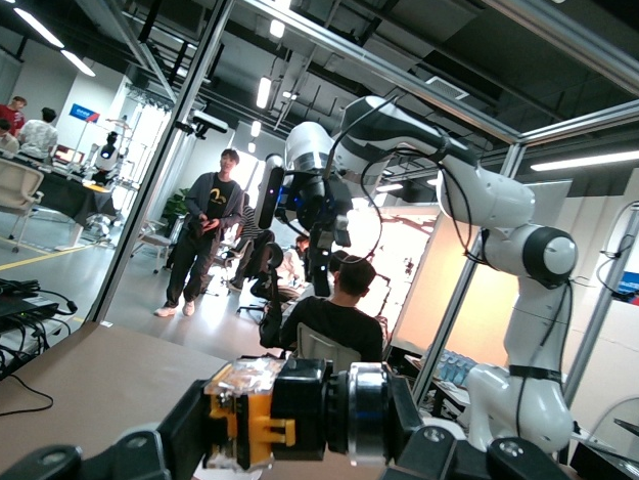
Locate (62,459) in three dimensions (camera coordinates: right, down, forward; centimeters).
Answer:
(-6.6, 5.7, 10.2)

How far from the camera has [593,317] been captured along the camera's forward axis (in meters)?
1.73

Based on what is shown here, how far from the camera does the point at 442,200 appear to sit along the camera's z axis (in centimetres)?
85.0

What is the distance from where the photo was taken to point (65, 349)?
1050 mm

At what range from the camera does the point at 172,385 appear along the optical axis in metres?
1.09

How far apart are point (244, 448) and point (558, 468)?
8.9cm

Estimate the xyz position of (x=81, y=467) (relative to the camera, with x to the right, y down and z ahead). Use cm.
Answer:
(-6.4, 6.1, 10.5)

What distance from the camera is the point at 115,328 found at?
4.271 ft

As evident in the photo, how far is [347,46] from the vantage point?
1.35m

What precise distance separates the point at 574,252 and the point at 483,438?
0.47m

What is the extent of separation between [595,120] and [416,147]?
0.99m

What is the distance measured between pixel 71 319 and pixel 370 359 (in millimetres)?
1328

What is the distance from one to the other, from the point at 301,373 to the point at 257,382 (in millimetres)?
16

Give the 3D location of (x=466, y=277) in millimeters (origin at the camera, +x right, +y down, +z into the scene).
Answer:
(607, 157, 1620)

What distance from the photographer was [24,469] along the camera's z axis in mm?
99

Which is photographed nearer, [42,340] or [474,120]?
[42,340]

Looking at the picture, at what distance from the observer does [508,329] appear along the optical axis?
0.95 metres

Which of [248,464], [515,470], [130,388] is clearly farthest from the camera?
[130,388]

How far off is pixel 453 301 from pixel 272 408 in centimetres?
162.6

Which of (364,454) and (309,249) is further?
(309,249)

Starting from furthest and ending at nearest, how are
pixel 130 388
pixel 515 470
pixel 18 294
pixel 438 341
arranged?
1. pixel 438 341
2. pixel 18 294
3. pixel 130 388
4. pixel 515 470

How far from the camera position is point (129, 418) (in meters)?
0.86

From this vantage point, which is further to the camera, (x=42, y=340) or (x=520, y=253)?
(x=42, y=340)
